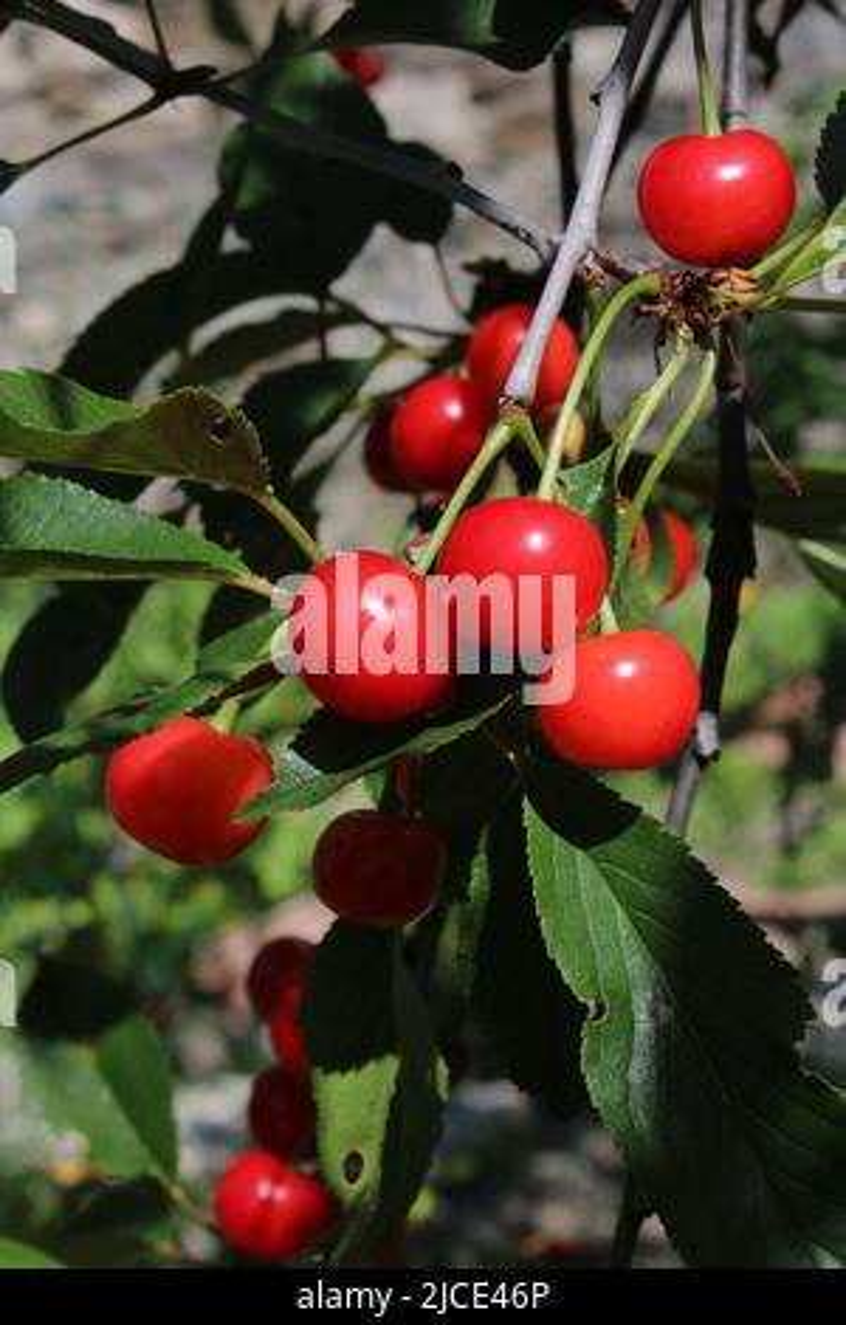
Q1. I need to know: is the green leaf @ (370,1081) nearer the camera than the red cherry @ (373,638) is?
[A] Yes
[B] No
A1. B

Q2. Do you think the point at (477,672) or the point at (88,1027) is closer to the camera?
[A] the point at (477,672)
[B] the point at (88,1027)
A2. A

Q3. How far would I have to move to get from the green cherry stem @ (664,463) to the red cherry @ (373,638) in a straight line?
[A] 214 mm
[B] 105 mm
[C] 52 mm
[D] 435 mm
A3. C

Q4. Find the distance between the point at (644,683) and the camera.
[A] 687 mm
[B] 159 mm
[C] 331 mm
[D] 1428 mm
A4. C

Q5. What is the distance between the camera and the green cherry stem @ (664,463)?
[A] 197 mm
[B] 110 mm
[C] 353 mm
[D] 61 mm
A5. C

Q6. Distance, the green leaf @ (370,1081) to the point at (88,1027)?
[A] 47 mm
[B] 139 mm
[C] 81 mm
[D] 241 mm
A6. B

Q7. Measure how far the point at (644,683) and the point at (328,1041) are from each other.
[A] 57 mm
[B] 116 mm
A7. B

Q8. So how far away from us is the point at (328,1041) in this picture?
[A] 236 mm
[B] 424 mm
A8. B

